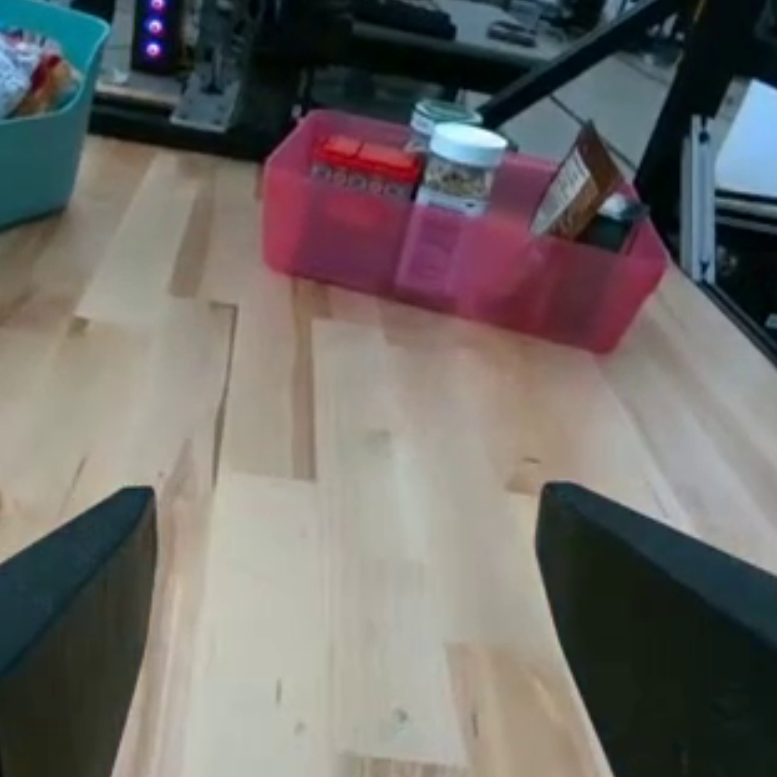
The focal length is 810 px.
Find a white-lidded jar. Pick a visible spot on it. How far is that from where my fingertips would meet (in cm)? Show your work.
Where the fingertips would meet: at (353, 517), depth ≈ 11.0 cm
White-lidded jar: at (466, 148), depth ≈ 46.9 cm
Forward = object depth - fingertip depth = 46.9 - 11.0 = 35.9 cm
Right of the fingertips ≈ 9.9 cm
Down from the fingertips ≈ -15.2 cm
Total distance = sqrt(forward^2 + right^2 + down^2) = sqrt(35.9^2 + 9.9^2 + (-15.2)^2) = 40.2 cm
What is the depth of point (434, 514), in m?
0.347
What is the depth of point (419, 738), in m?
0.252
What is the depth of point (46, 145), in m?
0.495
